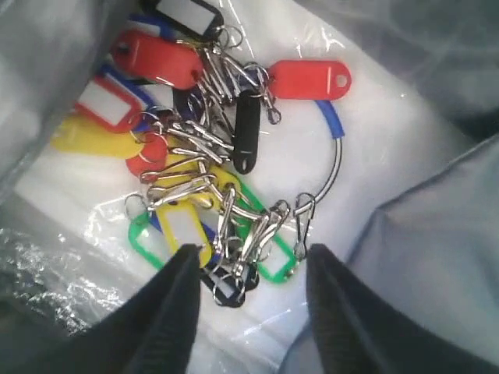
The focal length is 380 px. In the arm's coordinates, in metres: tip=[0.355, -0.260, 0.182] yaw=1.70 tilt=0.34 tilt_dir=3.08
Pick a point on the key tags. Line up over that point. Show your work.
Key tags: pixel (211, 149)
Where the gripper would land: (239, 220)
Error right in the image: about -0.016 m
Error up in the image: about 0.040 m
Image right, in the arm's axes = (cos(yaw), sin(yaw)) = (cos(1.70), sin(1.70)) = (-0.129, 0.992)
Image up, in the arm's axes = (-sin(yaw), cos(yaw)) = (-0.992, -0.129)
Move = error right * image right + error up * image up = -0.016 * (-0.129, 0.992) + 0.040 * (-0.992, -0.129) = (-0.038, -0.021) m
Goal = tip + move = (0.355, -0.260) + (-0.038, -0.021) = (0.317, -0.281) m
Distance to move = sqrt((-0.038)^2 + (-0.021)^2) = 0.043 m
Lined up to begin with (within 0.02 m)? 0.043 >= 0.02, so no
